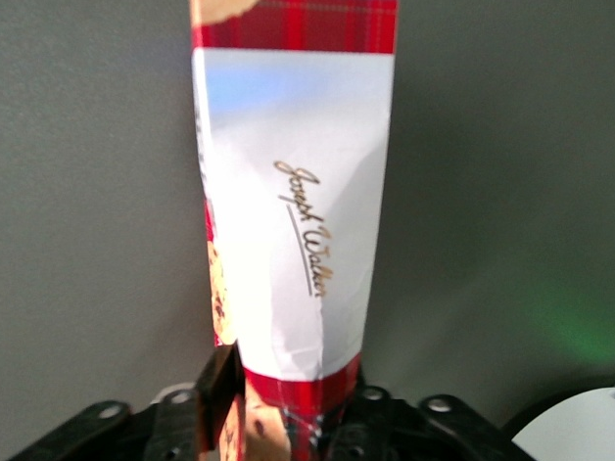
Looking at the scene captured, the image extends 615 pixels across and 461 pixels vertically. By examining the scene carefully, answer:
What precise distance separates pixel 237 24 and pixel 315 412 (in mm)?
87

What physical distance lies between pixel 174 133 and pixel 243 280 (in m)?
0.089

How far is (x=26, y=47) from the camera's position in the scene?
0.430 feet

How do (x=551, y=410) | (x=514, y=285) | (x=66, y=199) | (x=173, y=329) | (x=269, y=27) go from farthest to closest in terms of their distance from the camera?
(x=551, y=410)
(x=514, y=285)
(x=173, y=329)
(x=66, y=199)
(x=269, y=27)

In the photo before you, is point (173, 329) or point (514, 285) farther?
point (514, 285)

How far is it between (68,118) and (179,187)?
0.046 m

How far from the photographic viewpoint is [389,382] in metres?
0.221

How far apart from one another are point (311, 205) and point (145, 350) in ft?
0.464

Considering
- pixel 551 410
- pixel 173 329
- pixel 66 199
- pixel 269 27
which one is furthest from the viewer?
pixel 551 410

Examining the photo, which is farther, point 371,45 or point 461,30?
point 461,30

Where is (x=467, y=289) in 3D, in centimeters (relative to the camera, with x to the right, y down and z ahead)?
(8.9, 3.3, 21.0)

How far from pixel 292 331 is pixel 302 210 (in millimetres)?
28

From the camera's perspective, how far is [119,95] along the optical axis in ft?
0.465

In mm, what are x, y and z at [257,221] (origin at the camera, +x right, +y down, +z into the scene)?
(-11, -2, 81)

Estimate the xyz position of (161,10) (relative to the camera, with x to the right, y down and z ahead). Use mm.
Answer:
(-52, -78, 136)

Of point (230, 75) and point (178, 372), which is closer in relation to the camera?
point (230, 75)

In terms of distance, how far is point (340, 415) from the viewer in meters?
0.100

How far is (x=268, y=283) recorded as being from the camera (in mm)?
85

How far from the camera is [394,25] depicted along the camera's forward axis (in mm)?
76

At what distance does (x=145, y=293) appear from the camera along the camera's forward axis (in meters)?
0.171

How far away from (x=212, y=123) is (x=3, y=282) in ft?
0.458

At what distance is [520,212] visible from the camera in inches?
7.88

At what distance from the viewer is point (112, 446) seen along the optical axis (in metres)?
0.101
